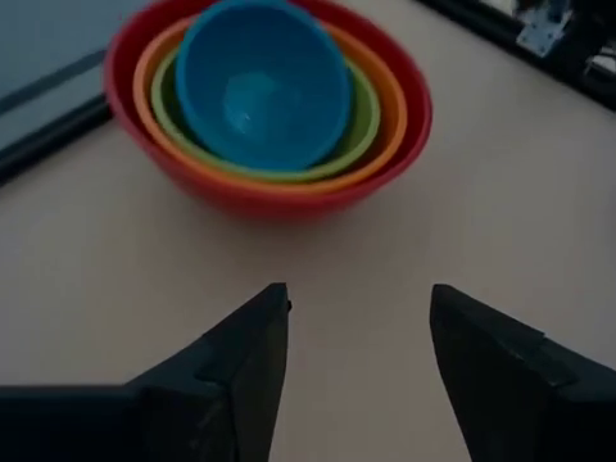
1. The point at <12, 211> and the blue bowl at <259, 85>: distance?
approx. 0.243 m
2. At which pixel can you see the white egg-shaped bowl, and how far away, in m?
not in the image
